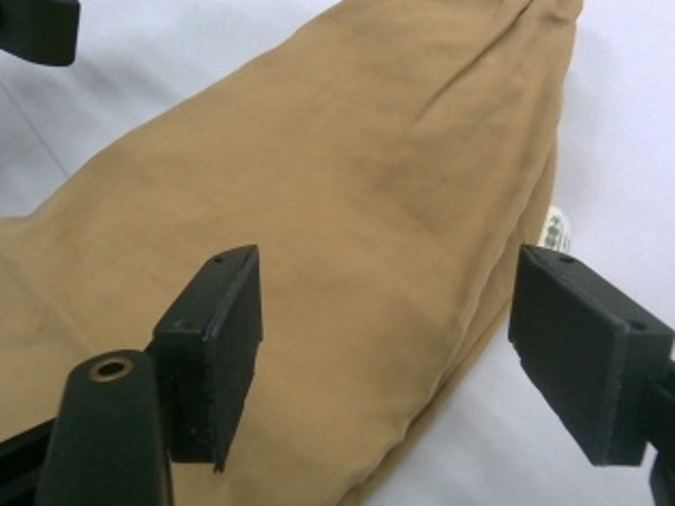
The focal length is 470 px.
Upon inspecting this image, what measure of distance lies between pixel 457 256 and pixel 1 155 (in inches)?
9.12

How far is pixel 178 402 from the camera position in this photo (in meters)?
0.07

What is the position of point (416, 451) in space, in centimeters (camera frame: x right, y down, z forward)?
(2.4, 5.9, 13.8)

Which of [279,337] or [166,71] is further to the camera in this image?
[166,71]

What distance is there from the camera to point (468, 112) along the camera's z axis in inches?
6.26

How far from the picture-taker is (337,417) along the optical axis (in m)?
0.13

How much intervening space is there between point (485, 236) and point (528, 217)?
20 millimetres

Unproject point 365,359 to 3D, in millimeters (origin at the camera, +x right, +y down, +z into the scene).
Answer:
(8, 32, 140)

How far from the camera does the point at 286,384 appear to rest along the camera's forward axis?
0.454 ft

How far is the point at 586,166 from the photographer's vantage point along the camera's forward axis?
189 millimetres

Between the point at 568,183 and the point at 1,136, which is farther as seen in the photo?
the point at 1,136

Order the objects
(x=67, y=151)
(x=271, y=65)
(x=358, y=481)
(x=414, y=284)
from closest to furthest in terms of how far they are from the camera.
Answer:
(x=358, y=481) < (x=414, y=284) < (x=271, y=65) < (x=67, y=151)

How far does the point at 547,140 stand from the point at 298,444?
0.13 m

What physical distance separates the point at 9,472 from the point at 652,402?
0.09m

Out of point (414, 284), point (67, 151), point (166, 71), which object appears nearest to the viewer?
point (414, 284)

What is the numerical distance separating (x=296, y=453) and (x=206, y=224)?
0.260 feet

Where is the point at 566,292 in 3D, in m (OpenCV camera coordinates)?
(0.040, 0.007, 0.080)

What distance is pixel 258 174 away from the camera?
165 mm

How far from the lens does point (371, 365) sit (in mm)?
139

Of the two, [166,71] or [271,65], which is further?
[166,71]

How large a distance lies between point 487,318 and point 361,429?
0.05 metres

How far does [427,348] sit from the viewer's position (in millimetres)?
139

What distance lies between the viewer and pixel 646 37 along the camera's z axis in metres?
0.23
